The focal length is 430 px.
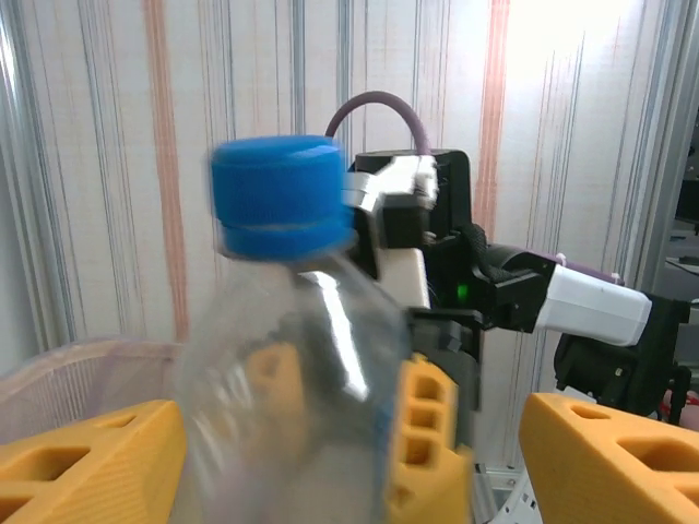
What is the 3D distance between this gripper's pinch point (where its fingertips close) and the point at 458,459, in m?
0.057

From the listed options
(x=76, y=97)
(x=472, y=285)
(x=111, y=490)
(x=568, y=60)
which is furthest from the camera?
(x=76, y=97)

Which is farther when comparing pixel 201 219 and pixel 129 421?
pixel 201 219

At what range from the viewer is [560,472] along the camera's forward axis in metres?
0.078

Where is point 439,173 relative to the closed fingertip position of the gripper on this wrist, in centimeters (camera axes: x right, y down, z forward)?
(5.5, -8.5, 15.8)

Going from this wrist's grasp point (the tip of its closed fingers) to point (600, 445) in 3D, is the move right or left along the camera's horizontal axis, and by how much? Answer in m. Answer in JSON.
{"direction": "right", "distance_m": 0.040}

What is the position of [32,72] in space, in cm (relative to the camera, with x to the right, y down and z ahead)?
(-51.1, -30.5, 68.8)

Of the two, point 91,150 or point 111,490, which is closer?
point 111,490

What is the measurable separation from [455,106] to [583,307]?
420mm

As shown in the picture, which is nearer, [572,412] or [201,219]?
[572,412]

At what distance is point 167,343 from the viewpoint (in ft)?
1.972

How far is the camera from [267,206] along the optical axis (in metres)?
0.088

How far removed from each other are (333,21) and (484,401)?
68.1 cm

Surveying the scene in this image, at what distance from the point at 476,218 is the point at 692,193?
399 mm

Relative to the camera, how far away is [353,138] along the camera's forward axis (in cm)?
67.7

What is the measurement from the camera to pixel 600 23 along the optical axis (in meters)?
0.605

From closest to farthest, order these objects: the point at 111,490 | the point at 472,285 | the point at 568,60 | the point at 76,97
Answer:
the point at 111,490 < the point at 472,285 < the point at 568,60 < the point at 76,97

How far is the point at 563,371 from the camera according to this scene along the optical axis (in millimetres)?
438

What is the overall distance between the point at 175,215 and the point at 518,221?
1.884 feet

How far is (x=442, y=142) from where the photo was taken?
666 millimetres

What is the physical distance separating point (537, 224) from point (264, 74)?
49.5 cm

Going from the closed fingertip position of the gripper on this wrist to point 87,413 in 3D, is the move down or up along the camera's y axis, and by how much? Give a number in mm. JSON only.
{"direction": "down", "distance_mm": 187}

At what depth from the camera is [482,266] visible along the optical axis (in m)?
0.272

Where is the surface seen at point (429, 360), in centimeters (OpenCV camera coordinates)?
(3.2, 3.9, 16.2)

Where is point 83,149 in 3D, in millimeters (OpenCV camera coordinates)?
(-444, -187, 715)

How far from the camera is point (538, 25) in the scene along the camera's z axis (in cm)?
61.2

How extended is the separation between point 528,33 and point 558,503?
695 mm
